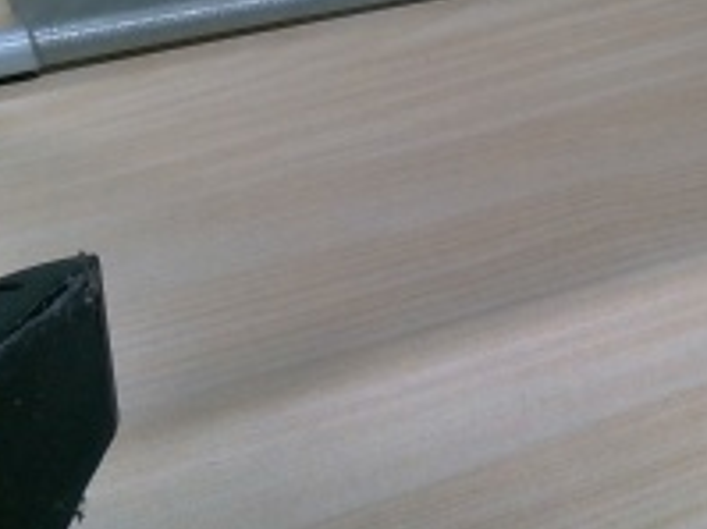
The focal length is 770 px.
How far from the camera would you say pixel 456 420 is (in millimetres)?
162

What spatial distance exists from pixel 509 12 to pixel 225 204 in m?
0.107

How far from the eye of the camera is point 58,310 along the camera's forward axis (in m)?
0.081

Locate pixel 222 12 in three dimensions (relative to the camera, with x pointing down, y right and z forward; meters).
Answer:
(-0.068, -0.035, 0.210)

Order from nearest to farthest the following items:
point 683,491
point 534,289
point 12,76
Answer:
point 683,491, point 534,289, point 12,76

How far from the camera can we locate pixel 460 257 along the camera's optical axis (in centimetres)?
18.3

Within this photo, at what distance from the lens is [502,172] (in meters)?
0.197

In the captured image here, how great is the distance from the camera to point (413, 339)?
0.562ft

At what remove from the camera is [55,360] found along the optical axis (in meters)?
0.080

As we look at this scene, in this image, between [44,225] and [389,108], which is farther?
[389,108]

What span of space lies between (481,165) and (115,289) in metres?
0.093

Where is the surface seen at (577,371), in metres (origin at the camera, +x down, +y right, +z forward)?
(0.024, 0.050, 0.169)

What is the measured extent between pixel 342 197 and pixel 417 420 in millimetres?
59

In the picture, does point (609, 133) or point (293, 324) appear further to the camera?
point (609, 133)

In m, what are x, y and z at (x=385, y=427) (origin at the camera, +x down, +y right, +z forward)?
(0.034, 0.007, 0.161)

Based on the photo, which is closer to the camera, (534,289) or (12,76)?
(534,289)

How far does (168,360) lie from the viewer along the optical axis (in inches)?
6.54

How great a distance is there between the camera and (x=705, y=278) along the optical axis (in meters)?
0.183

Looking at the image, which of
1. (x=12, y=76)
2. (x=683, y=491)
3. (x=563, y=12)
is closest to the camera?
(x=683, y=491)

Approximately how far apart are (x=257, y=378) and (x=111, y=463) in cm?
3.2

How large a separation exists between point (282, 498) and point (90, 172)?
9.1 centimetres

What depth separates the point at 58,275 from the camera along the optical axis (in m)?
0.086
